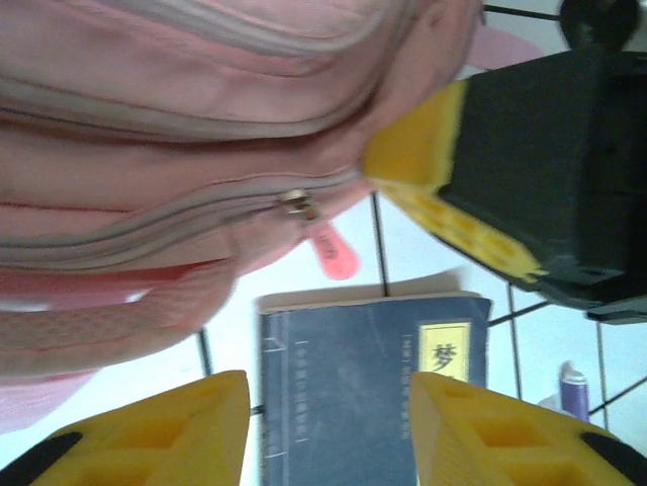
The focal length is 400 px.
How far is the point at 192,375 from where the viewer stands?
0.174 m

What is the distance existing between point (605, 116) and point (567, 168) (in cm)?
2.1

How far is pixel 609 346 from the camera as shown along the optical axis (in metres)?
0.324

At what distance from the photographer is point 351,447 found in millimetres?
203

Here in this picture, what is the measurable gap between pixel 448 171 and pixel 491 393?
0.189 feet

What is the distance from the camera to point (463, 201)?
0.346 feet

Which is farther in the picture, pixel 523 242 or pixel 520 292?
pixel 520 292

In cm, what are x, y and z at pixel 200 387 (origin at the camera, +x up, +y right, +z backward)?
(-2.9, -2.5, -8.1)

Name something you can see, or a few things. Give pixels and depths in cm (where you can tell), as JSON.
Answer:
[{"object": "dark blue book", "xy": [374, 385], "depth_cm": 20.7}, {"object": "pink tag", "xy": [334, 253]}]

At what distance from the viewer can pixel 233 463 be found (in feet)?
0.261

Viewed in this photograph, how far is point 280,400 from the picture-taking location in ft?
0.612

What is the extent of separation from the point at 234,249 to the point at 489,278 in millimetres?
176

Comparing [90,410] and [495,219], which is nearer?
[495,219]

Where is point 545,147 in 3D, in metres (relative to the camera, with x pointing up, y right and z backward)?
(0.025, 0.057, -0.101)

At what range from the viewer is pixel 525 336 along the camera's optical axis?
27.5 cm

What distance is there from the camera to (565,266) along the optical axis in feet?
0.320

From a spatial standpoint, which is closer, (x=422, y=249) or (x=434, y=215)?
(x=434, y=215)

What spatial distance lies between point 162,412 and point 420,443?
0.176ft
